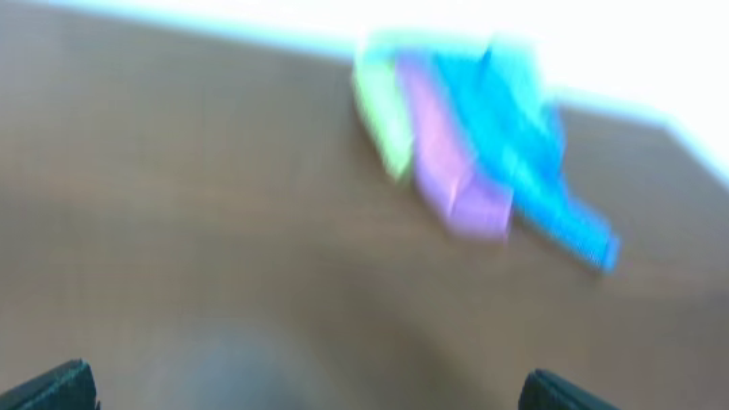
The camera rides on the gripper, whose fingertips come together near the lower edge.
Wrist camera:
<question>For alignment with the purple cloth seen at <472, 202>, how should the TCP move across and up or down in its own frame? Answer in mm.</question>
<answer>139 mm to the right, 52 mm down</answer>
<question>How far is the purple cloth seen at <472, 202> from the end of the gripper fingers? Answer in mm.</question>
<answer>315 mm</answer>
